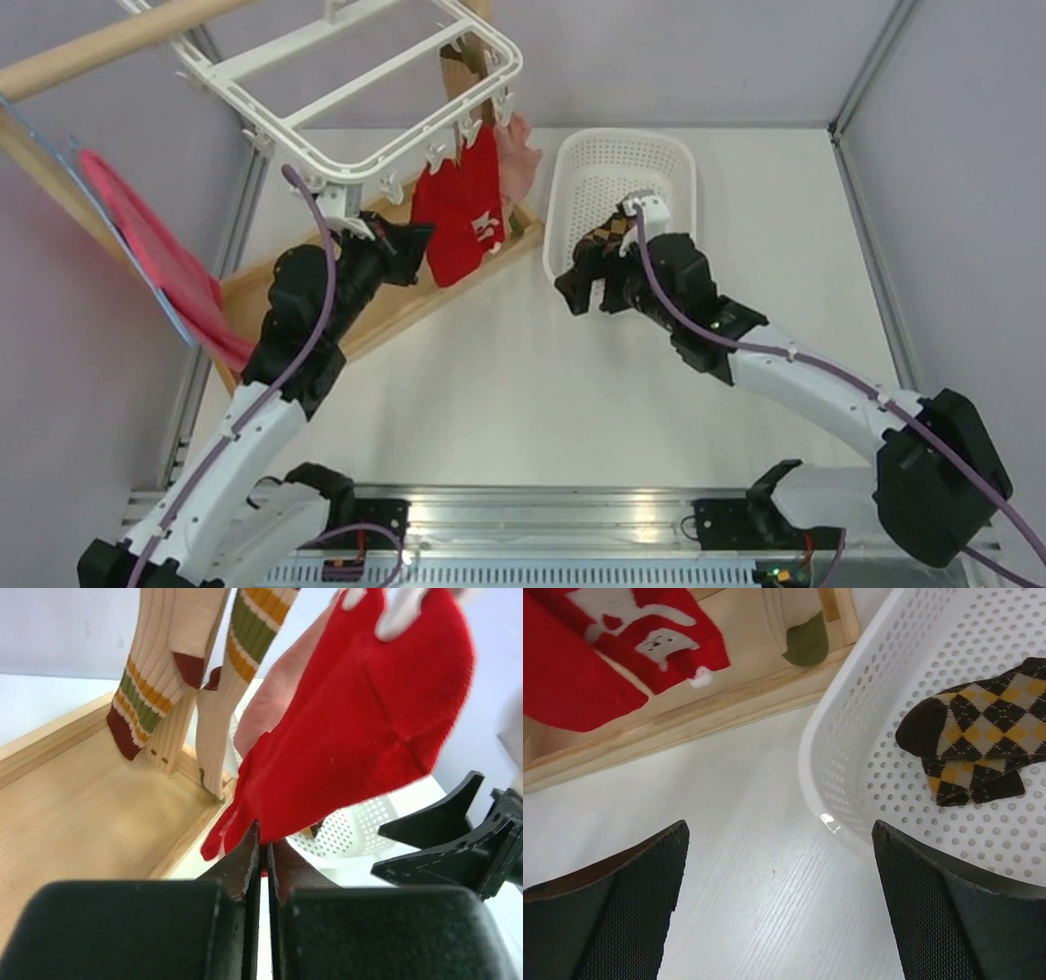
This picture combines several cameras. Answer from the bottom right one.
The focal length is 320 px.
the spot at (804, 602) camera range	26.9 centimeters.
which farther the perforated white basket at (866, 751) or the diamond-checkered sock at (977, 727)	The perforated white basket.
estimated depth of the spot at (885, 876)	13.1 centimeters.
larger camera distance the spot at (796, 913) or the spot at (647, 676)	The spot at (796, 913).
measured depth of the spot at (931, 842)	27.0 centimeters.
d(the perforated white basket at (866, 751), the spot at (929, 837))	9.8 centimeters.
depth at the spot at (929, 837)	27.1 centimeters.
